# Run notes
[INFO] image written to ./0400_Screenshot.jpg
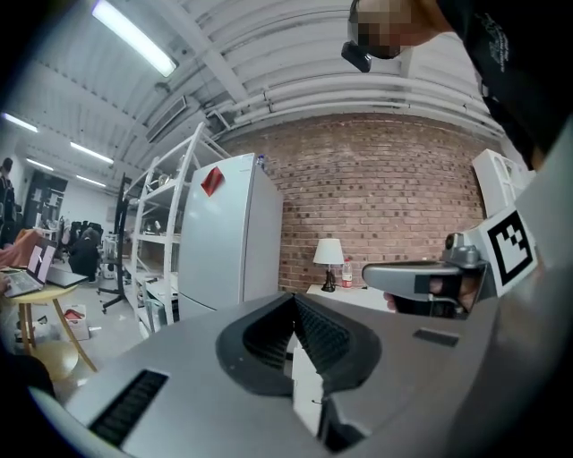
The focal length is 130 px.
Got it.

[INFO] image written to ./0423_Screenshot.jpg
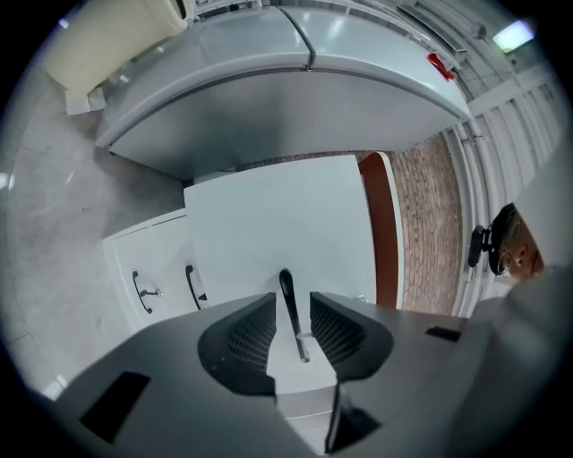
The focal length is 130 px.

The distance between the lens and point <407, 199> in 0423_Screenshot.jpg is 80.8 cm.
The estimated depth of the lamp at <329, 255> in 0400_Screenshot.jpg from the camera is 83.2 cm.
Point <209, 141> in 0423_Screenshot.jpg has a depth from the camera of 42.7 cm.
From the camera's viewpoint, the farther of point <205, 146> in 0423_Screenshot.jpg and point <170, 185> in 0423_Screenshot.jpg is point <170, 185> in 0423_Screenshot.jpg.
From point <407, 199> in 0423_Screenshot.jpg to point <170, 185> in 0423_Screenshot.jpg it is 154.4 cm.
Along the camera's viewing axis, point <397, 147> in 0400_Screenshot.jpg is 98.1 cm out.
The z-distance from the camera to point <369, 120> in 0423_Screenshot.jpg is 41.3 cm.
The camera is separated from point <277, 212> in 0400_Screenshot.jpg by 104.5 cm.
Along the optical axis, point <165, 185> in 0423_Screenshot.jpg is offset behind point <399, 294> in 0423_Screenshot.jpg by 36.9 cm.
